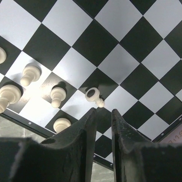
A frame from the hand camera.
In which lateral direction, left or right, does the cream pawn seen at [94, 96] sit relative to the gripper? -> left
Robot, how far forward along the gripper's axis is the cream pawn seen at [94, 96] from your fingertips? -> 26mm
